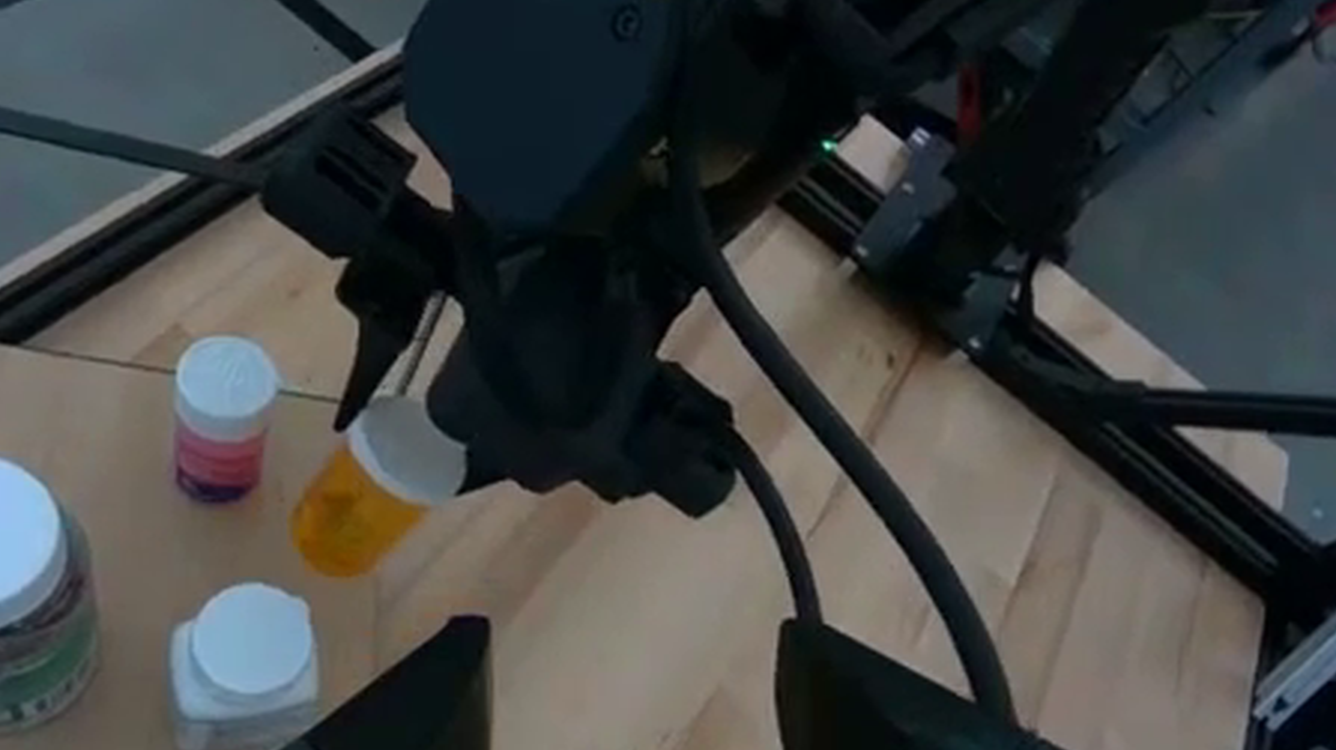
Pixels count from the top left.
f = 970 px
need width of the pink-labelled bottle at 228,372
3.4cm.
